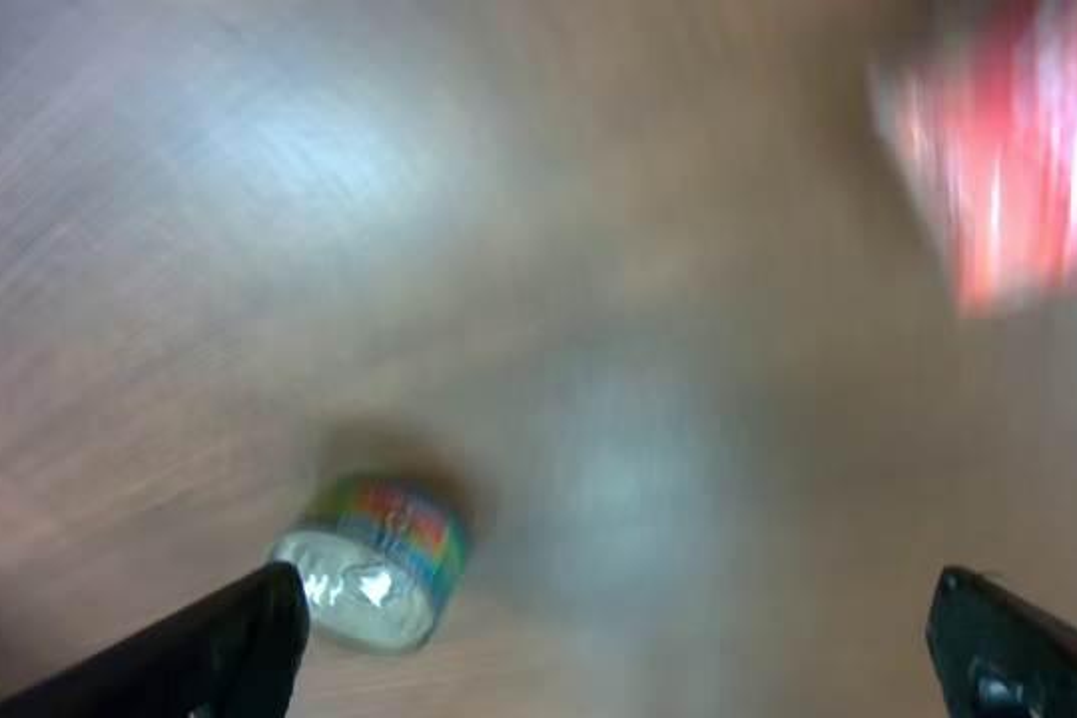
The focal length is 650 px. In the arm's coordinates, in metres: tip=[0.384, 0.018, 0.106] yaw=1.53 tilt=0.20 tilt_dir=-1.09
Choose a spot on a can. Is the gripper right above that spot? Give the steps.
Can: at (373, 547)
Spot straight below the gripper: (689, 279)
Error right in the picture ≈ -0.111 m
Error up in the picture ≈ -0.109 m
Picture right, in the arm's axes = (cos(yaw), sin(yaw)) = (cos(1.53), sin(1.53)) = (0.041, 0.999)
Picture up, in the arm's axes = (-sin(yaw), cos(yaw)) = (-0.999, 0.041)
Move = error right * picture right + error up * picture up = -0.111 * (0.041, 0.999) + (-0.109) * (-0.999, 0.041) = (0.104, -0.115) m
New position = tip + move = (0.384, 0.018) + (0.104, -0.115) = (0.488, -0.097) m
Length of the move = sqrt(0.104^2 + (-0.115)^2) = 0.155 m
Lined up (within 0.02 m)? 0.155 >= 0.02, so no
